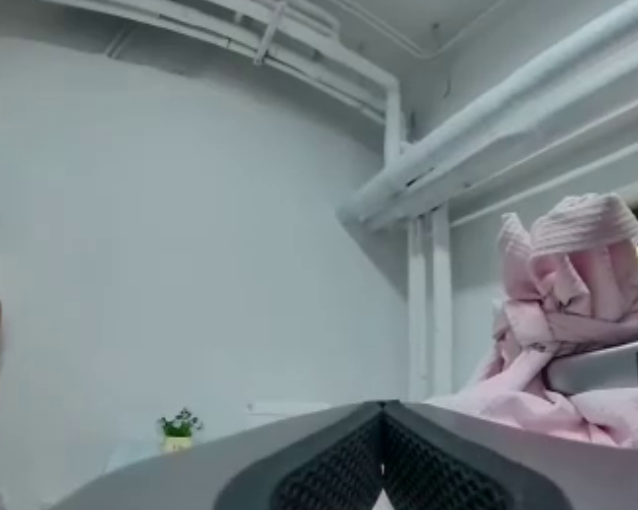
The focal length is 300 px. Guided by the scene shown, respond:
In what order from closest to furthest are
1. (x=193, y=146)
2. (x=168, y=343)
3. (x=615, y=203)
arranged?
(x=615, y=203) → (x=168, y=343) → (x=193, y=146)

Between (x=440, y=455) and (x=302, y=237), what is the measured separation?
1477mm

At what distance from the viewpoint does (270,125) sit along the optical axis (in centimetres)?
160.0

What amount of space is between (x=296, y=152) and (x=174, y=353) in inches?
45.97

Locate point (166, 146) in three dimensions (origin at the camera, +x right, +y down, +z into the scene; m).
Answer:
(-0.738, -0.506, 1.348)

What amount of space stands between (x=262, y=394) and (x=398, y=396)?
76.6 cm

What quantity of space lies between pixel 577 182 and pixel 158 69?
2.124 metres

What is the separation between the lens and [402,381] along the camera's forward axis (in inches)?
62.18

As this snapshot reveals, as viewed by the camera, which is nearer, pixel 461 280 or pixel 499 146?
pixel 499 146

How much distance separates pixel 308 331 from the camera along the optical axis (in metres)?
1.438

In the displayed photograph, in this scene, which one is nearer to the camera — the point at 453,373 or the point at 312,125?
the point at 453,373

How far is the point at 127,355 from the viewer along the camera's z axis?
3.634ft

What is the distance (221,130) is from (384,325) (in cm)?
136.3

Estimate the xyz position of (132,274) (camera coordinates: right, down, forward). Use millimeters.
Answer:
(-777, 80, 1187)

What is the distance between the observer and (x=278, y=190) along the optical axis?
60.51 inches

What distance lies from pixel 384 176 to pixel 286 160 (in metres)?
0.546

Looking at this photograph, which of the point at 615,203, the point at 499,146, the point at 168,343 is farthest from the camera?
the point at 168,343

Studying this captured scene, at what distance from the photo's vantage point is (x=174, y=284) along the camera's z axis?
1.246m

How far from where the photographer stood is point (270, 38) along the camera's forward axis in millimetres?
1333

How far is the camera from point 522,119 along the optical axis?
883 mm

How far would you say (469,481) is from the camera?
5.7cm

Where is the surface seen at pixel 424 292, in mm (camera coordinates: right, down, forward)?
(525, 191, 1418)

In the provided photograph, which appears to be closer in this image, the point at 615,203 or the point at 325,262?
the point at 615,203
